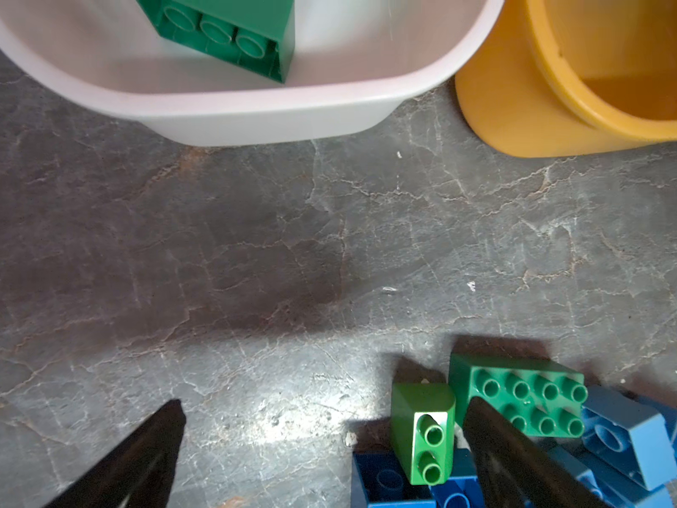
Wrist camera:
**For the dark blue lego at pixel (624, 436) to come early in a sideways sweep across the picture, which side should the sweep start on, right or left?**
right

**If a tool sits on the left side of the green lego at pixel (534, 390) in the camera's view and pushes it sideways, will the green lego at pixel (534, 390) move away from the gripper?**
yes

